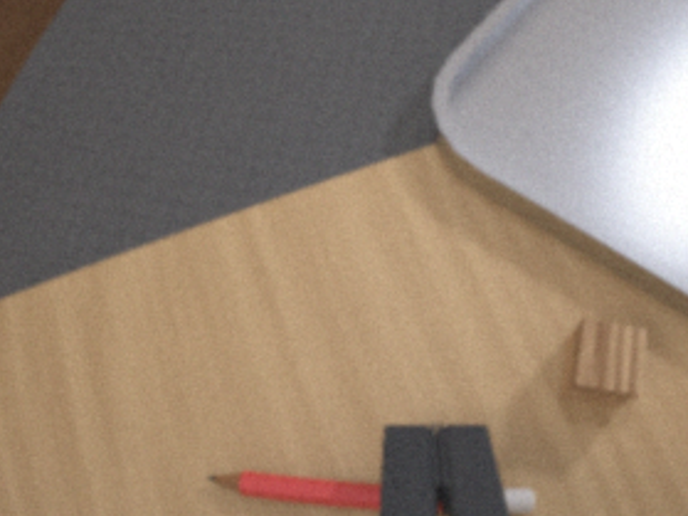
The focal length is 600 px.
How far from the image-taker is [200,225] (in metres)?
0.203

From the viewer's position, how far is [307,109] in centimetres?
22.3

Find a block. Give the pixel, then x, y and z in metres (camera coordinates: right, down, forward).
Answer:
(602,364), at (0.069, 0.030, 0.151)

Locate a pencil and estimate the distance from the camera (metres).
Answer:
[334,492], 0.156 metres

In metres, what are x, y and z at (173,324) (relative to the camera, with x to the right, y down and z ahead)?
(-0.055, 0.022, 0.189)

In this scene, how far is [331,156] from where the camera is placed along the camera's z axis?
0.213m

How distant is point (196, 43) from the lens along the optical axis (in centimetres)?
24.4

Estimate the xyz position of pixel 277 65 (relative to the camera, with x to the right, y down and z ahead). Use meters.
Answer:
(-0.028, -0.077, 0.234)

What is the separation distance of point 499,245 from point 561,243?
21mm

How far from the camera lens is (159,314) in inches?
7.50

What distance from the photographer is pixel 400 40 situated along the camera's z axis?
0.234 metres

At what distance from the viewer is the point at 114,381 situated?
0.182 meters

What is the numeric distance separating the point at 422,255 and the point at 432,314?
0.020 metres

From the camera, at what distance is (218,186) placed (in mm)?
212
